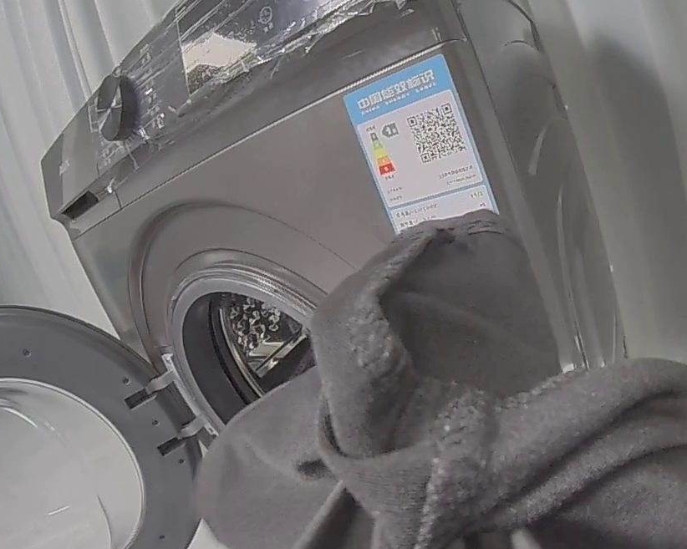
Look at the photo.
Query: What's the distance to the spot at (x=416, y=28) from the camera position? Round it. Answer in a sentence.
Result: From the viewpoint of this photo, the spot at (x=416, y=28) is 20 cm away.
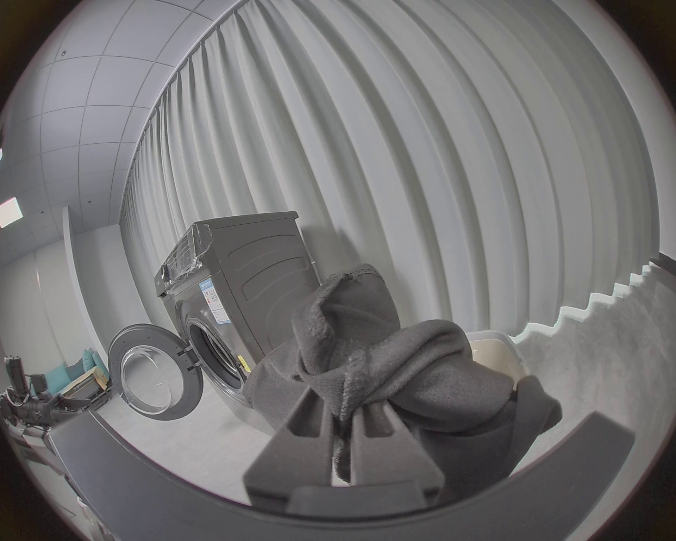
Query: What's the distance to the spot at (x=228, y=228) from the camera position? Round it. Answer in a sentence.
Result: From the viewpoint of this photo, the spot at (x=228, y=228) is 41 cm away.
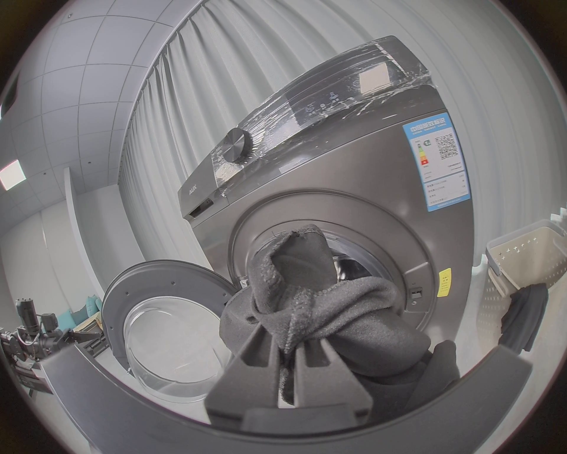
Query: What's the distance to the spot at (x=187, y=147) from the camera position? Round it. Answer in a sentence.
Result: From the viewpoint of this photo, the spot at (x=187, y=147) is 99 cm away.
